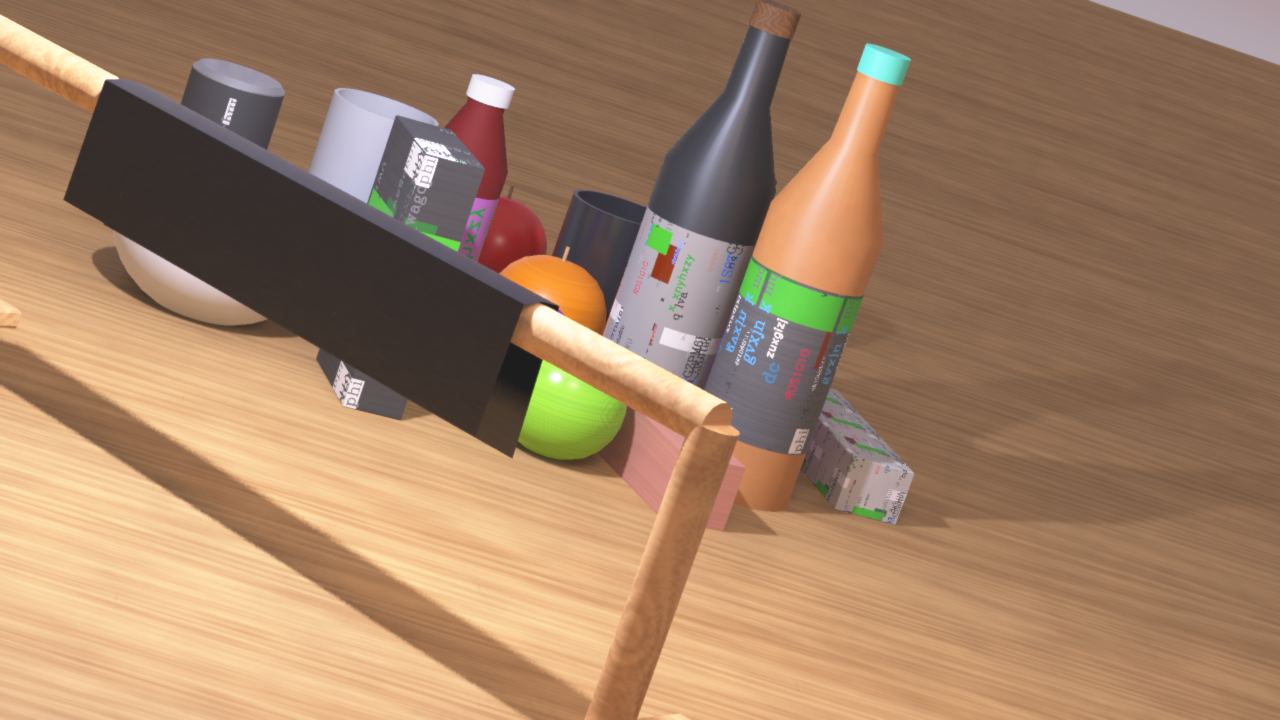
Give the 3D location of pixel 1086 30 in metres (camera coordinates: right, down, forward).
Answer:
(0.819, -0.605, 6.125)

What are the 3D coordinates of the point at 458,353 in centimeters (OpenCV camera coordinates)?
(-8.9, -0.3, 163.9)

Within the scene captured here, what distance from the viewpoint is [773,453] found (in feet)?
6.982

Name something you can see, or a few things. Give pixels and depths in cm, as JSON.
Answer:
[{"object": "bottle", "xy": [706, 214], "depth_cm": 213.8}]

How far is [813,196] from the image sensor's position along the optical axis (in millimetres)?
2099

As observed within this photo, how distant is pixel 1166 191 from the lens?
432.4 centimetres

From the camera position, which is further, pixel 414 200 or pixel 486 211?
pixel 486 211

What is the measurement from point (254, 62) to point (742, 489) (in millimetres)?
1061

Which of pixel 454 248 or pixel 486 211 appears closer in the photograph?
pixel 454 248

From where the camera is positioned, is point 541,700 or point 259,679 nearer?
point 259,679

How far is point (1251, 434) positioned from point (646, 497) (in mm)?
1023

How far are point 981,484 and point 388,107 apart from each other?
0.510m

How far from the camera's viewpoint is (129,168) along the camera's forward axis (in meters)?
1.779

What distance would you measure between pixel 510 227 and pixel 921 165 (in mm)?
1465

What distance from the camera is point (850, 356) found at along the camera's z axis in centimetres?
268.5

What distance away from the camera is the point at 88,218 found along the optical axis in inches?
89.79

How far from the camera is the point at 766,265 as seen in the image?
6.927 feet

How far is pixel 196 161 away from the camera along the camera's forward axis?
5.744 ft
